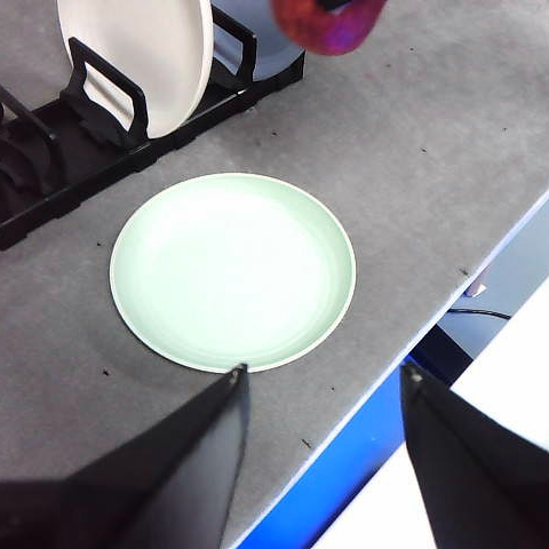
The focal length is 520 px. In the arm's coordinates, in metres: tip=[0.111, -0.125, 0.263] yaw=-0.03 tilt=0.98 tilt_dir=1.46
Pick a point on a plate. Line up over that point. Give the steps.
Plate: at (231, 271)
Spot straight below the gripper: (280, 544)
Error right in the picture ≈ -0.054 m
Error up in the picture ≈ 0.206 m
Picture right, in the arm's axes = (cos(yaw), sin(yaw)) = (cos(-0.03), sin(-0.03)) = (1.000, -0.030)
Picture up, in the arm's axes = (-sin(yaw), cos(yaw)) = (0.030, 1.000)
Move = error right · picture right + error up · picture up = -0.054 · (1.000, -0.030) + 0.206 · (0.030, 1.000) = (-0.048, 0.208) m
Goal = tip + move = (0.111, -0.125) + (-0.048, 0.208) = (0.063, 0.083) m
Length of the move = √((-0.048)² + 0.208²) = 0.213 m
Lined up to begin with (within 0.02 m)? 0.213 ≥ 0.02, so no
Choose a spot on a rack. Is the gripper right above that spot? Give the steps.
Rack: at (28, 168)
Spot straight below the gripper: (280, 544)
Error right in the picture ≈ -0.238 m
Error up in the picture ≈ 0.286 m
Picture right, in the arm's axes = (cos(yaw), sin(yaw)) = (cos(-0.03), sin(-0.03)) = (1.000, -0.030)
Picture up, in the arm's axes = (-sin(yaw), cos(yaw)) = (0.030, 1.000)
Move = error right · picture right + error up · picture up = -0.238 · (1.000, -0.030) + 0.286 · (0.030, 1.000) = (-0.229, 0.293) m
Goal = tip + move = (0.111, -0.125) + (-0.229, 0.293) = (-0.118, 0.168) m
Length of the move = √((-0.229)² + 0.293²) = 0.372 m
Lined up (within 0.02 m)? 0.372 ≥ 0.02, so no
